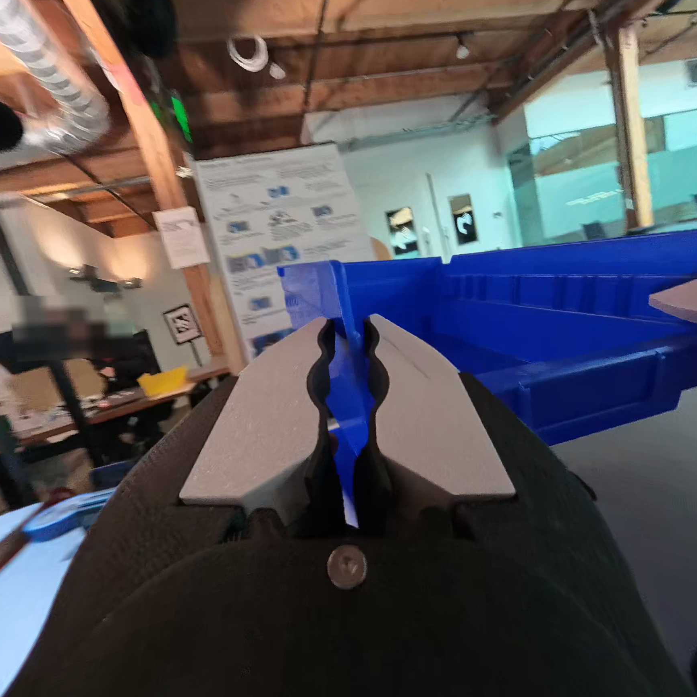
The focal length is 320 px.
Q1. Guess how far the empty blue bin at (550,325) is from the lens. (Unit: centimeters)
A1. roughly 26.7 centimeters

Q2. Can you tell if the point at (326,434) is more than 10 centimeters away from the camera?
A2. no

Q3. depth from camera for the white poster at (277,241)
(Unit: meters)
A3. roughly 0.593 meters

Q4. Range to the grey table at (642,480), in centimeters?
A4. roughly 35.4 centimeters

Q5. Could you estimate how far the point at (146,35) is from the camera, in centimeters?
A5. roughly 210.1 centimeters

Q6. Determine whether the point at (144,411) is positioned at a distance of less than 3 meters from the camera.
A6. yes

